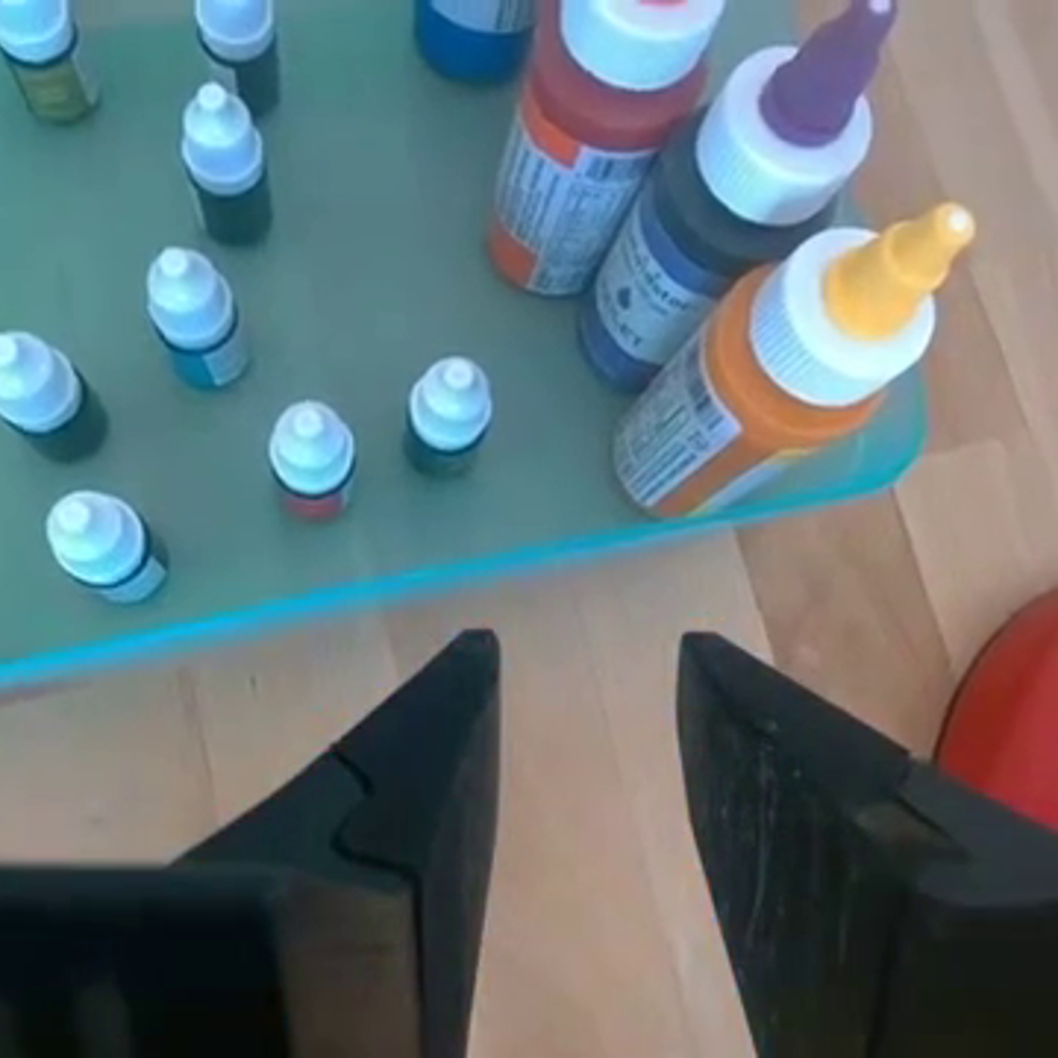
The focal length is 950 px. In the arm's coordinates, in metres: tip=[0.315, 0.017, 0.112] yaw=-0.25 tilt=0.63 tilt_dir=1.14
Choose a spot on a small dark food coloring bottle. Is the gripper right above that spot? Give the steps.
Small dark food coloring bottle: pixel (39, 395)
Where the gripper would land: (467, 737)
Error right in the image ≈ -0.092 m
Error up in the image ≈ 0.064 m
Image right, in the arm's axes = (cos(yaw), sin(yaw)) = (cos(-0.25), sin(-0.25)) = (0.969, -0.247)
Image up, in the arm's axes = (-sin(yaw), cos(yaw)) = (0.247, 0.969)
Move = error right · image right + error up · image up = -0.092 · (0.969, -0.247) + 0.064 · (0.247, 0.969) = (-0.073, 0.085) m
Goal = tip + move = (0.315, 0.017) + (-0.073, 0.085) = (0.242, 0.102) m
Distance to move = √((-0.073)² + 0.085²) = 0.112 m
Lined up (within 0.02 m)? 0.112 ≥ 0.02, so no
